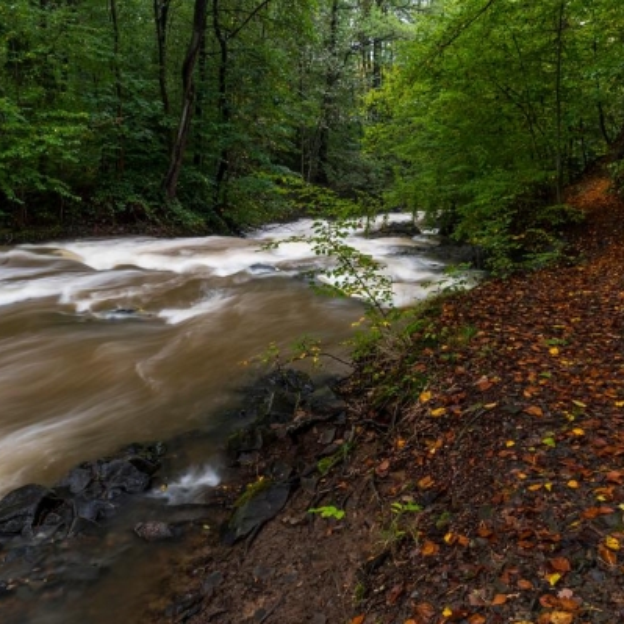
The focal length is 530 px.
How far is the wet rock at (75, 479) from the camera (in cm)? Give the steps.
Endpoints: (89, 464), (67, 492)
Actual size ≈ 31.8 cm
Size in pixels = √((89 − 67)² + (492 − 464)²) = 36 px
Depth = focal length × actual size ÷ size in pixels = 530 × 31.8 ÷ 36 = 468.2 cm
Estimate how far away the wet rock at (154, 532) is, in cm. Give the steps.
Endpoints: (133, 530), (173, 530)
Actual size ≈ 31.5 cm
Size in pixels = 173 − 133 = 40 px
Depth = focal length × actual size ÷ size in pixels = 530 × 31.5 ÷ 40 = 417.4 cm
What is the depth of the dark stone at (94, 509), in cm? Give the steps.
Endpoints: (73, 508), (114, 508)
Actual size ≈ 33.8 cm
Size in pixels = 114 − 73 = 41 px
Depth = focal length × actual size ÷ size in pixels = 530 × 33.8 ÷ 41 = 436.9 cm
